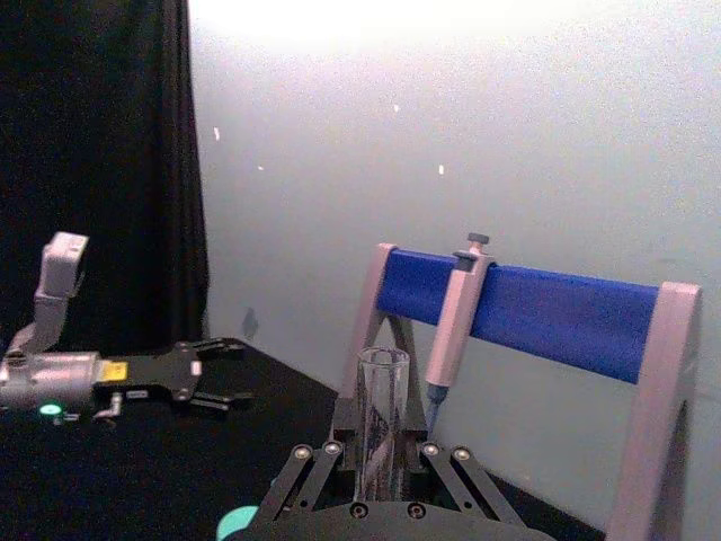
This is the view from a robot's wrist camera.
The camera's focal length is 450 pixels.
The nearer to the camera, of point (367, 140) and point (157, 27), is point (367, 140).
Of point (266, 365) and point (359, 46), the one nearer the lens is point (359, 46).
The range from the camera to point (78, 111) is 93 centimeters.
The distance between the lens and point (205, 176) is 105 centimeters.
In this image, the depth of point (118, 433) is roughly 61 centimeters.
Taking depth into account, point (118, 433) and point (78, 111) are 70 centimeters apart.
